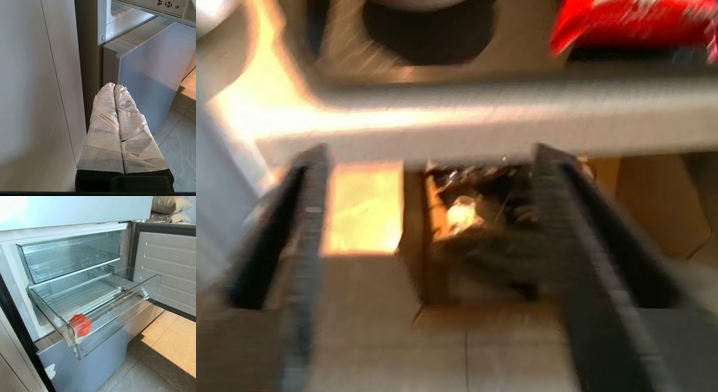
Estimate how far from the lens the counter located at (568,117) is. I need it in centimeters. Answer: The counter located at (568,117) lies at roughly 29.5 cm from the camera.
Depth to pixel (634,93), please. I need it in centimeters. Answer: Seen from the camera, pixel (634,93) lies at a depth of 29.7 cm.
What is the distance between the camera and pixel (457,102), in centimeters? Answer: The distance between the lens and pixel (457,102) is 29.4 cm.
Along the viewing direction, how far away is pixel (451,122), in centimeters? Answer: In this image, the depth of pixel (451,122) is roughly 29.3 cm.
